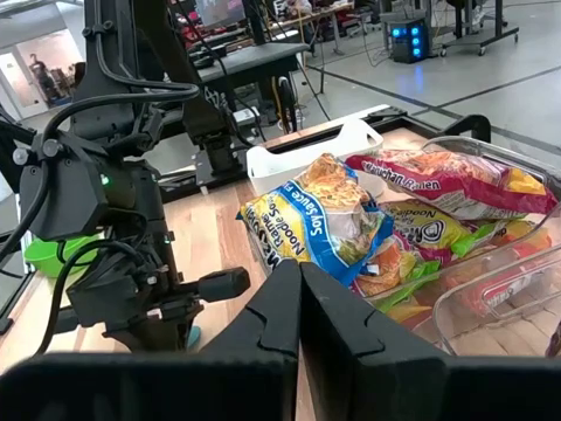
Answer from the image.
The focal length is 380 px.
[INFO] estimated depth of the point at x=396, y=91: 3.961 m.
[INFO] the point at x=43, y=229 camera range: 0.257 m.
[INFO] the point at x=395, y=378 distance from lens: 0.046 m.
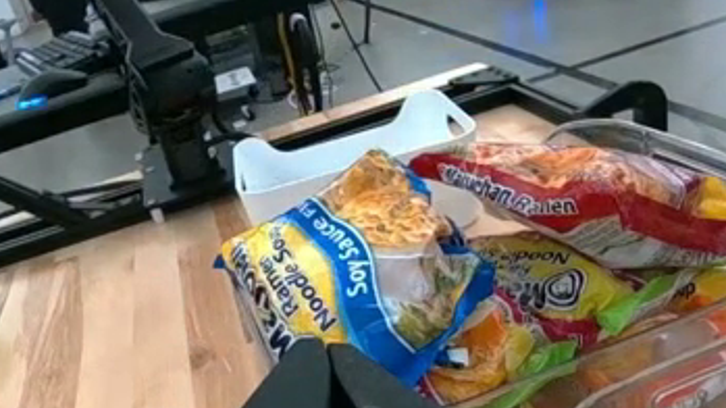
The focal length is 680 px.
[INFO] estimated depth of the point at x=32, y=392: 0.475 m.
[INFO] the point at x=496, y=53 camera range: 3.964 m.
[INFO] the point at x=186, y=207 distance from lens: 0.726 m.
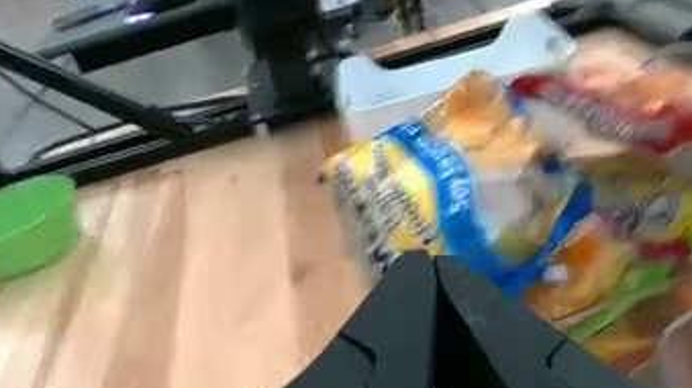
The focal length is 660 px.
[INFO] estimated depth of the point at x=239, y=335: 0.456 m.
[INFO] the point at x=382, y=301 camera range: 0.084 m.
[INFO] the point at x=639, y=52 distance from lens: 0.672 m.
